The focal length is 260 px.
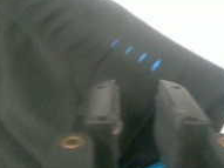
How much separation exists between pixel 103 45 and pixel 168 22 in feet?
0.297

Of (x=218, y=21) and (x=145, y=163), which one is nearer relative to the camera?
(x=145, y=163)

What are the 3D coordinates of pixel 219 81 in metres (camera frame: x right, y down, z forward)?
(0.054, -0.001, 0.127)

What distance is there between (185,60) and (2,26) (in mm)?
107

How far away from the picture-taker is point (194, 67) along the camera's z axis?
0.129m

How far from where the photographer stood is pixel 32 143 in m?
0.125

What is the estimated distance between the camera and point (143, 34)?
0.139 metres

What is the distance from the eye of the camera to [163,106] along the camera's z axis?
0.290 feet

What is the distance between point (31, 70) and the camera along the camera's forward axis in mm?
137

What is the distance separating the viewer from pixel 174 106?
7.9 centimetres

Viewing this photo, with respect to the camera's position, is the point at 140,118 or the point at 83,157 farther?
the point at 140,118

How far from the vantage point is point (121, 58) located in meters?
0.130

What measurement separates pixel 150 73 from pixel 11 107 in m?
0.075

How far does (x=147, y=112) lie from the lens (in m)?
0.118

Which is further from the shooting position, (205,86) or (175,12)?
(175,12)

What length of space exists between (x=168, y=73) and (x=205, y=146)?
2.36 inches

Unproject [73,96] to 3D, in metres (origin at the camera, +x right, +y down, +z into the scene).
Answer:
(-0.019, 0.006, 0.125)
